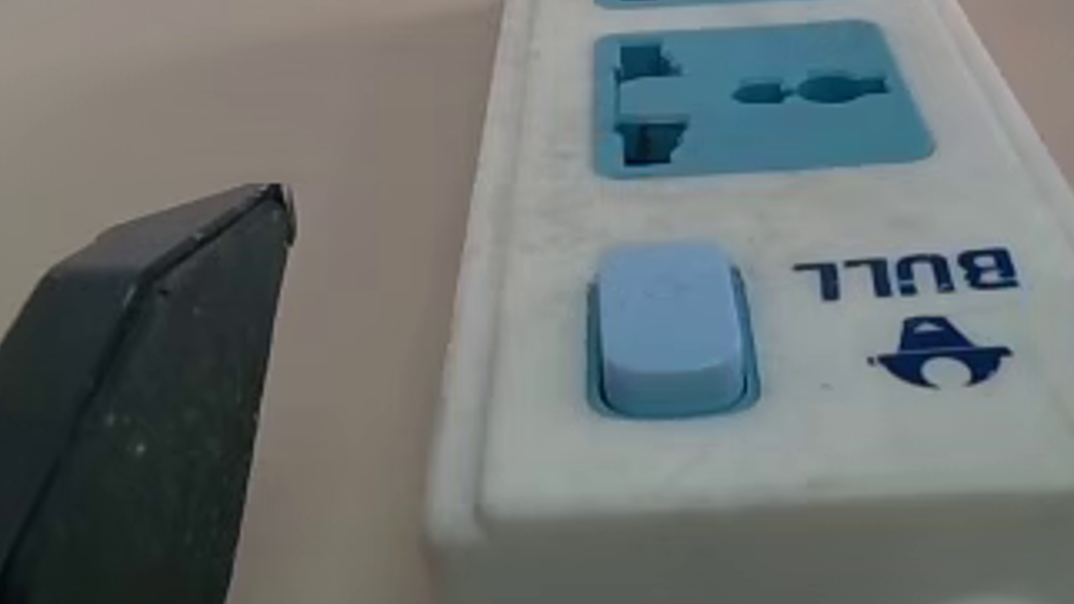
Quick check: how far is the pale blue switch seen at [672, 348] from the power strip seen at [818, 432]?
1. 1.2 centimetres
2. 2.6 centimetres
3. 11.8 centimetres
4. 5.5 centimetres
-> 1
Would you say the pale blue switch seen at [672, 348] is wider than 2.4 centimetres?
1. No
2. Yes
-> 1
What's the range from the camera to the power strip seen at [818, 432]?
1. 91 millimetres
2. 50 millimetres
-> 1
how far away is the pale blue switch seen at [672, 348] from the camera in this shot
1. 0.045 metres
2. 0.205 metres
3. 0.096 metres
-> 3
